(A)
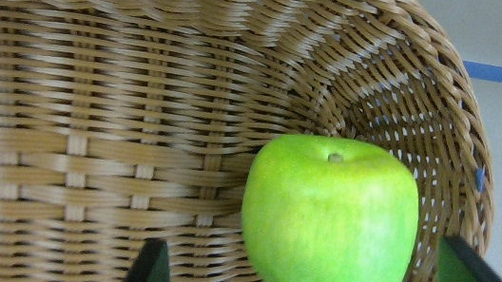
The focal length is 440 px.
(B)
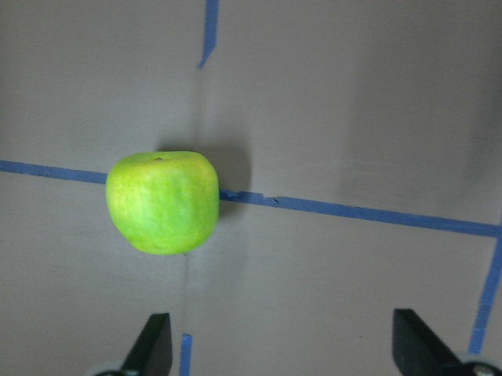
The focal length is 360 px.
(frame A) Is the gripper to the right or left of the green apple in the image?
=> Left
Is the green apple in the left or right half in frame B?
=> Left
